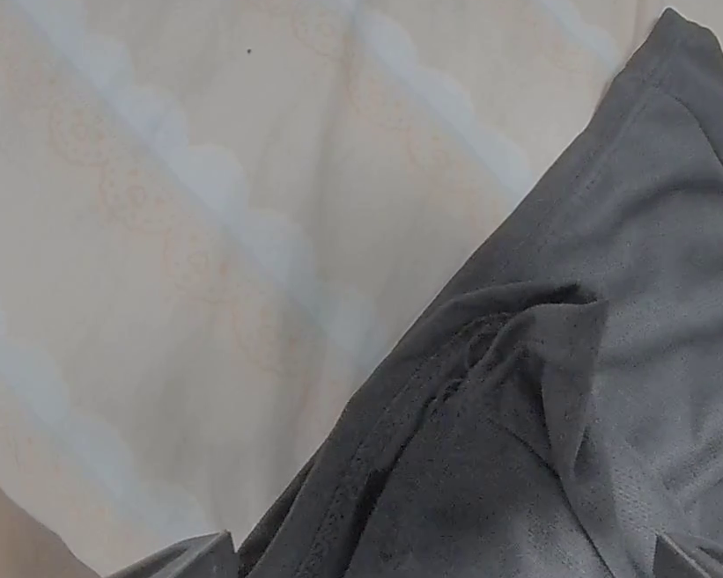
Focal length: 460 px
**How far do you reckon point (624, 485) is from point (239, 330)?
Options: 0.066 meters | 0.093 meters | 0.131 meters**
0.131 meters

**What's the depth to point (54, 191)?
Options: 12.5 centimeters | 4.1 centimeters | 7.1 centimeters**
12.5 centimeters

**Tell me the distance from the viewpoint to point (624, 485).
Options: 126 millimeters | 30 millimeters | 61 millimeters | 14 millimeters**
126 millimeters

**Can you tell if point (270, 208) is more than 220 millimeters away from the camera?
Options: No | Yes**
No

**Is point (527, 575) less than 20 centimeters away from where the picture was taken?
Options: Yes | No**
Yes

